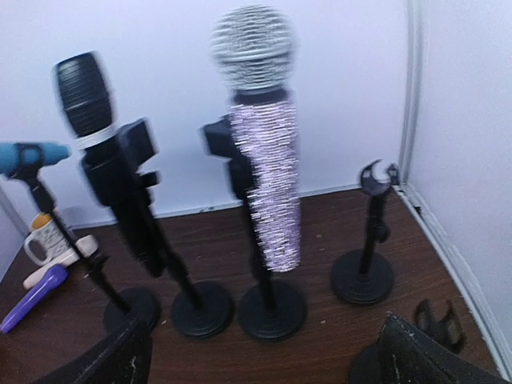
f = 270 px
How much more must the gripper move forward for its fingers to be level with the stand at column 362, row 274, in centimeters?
Still 26.7 centimeters.
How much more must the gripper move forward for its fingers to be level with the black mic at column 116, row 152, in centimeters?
Still 12.8 centimeters.
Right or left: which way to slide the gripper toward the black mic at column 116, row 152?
Confirmed: left.
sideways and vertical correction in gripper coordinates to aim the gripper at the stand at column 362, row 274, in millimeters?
The alignment correction needed for the stand at column 362, row 274 in the tool frame is 169 millimeters to the right and 211 millimeters down.
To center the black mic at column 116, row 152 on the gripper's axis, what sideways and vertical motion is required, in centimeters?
Move 11.7 centimeters to the left and 3.7 centimeters up.
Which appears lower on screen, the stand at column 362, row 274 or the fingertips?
In the picture, the fingertips appear lower than the stand at column 362, row 274.
